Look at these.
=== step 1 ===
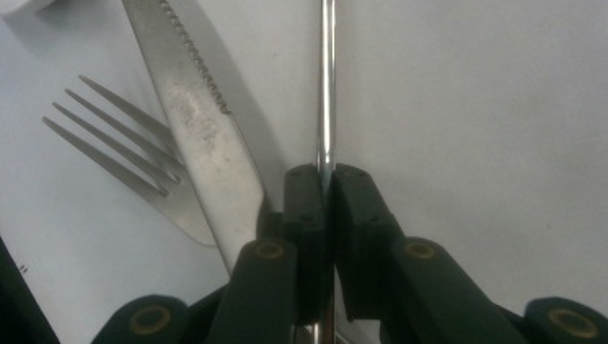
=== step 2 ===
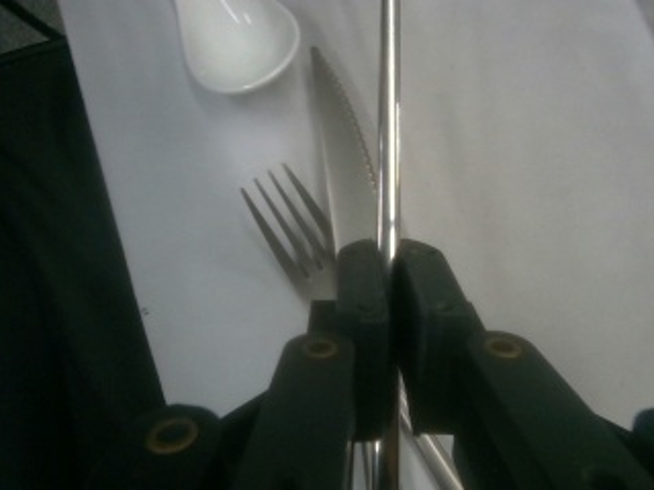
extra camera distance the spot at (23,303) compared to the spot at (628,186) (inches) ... 2.5
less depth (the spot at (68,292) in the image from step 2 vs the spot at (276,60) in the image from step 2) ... spot at (276,60) in the image from step 2
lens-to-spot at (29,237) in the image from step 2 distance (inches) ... 9.2
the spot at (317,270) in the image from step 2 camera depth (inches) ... 6.4
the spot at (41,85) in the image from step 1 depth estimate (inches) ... 4.8
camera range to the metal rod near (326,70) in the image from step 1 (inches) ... 4.4
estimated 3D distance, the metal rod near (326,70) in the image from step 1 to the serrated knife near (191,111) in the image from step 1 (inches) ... 1.7
